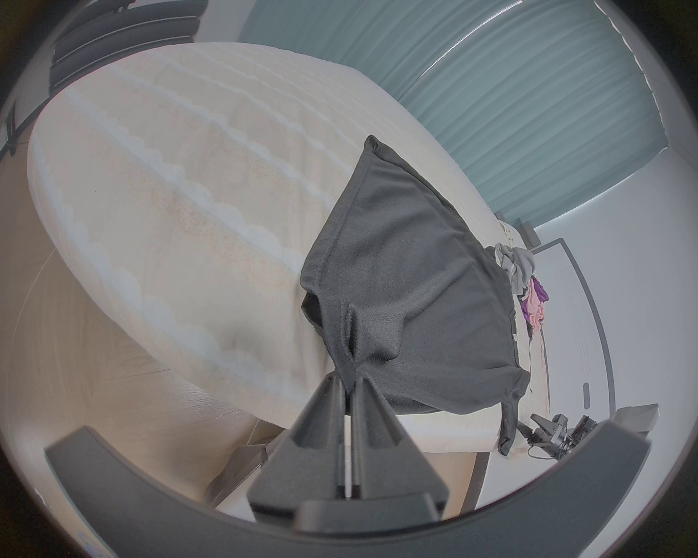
The z-distance from the camera to the surface at (517, 236) is 1093 millimeters.
In the real scene, the surface at (489, 190) and the surface at (196, 228) are separated by 2048 millimeters, point to point.
From the lens, the surface at (489, 190) is about 1372 millimeters away.
The camera sees the surface at (307, 212) at a depth of 152 millimeters.
